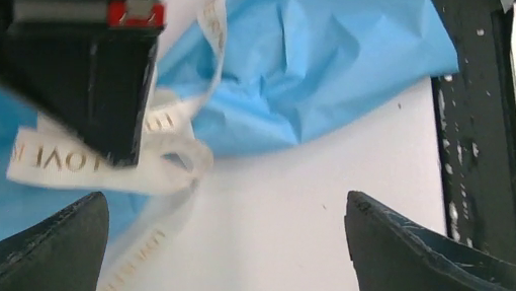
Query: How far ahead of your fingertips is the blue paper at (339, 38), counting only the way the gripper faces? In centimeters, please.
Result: 15.9
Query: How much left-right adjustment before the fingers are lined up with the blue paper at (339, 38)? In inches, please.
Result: 3.0 right
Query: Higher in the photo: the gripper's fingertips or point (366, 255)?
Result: the gripper's fingertips
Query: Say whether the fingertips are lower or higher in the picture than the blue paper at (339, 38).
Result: lower
